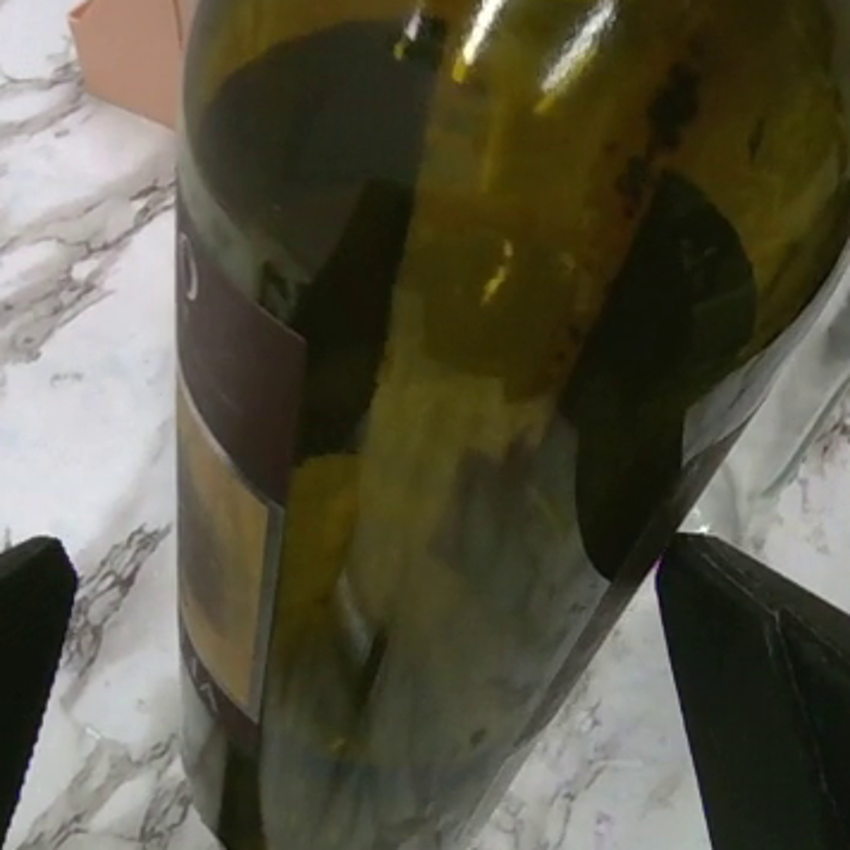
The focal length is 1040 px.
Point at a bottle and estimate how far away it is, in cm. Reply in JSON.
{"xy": [533, 106], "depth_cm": 8.3}
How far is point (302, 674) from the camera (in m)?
0.141
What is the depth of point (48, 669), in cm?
14.3
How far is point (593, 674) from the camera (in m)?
0.354
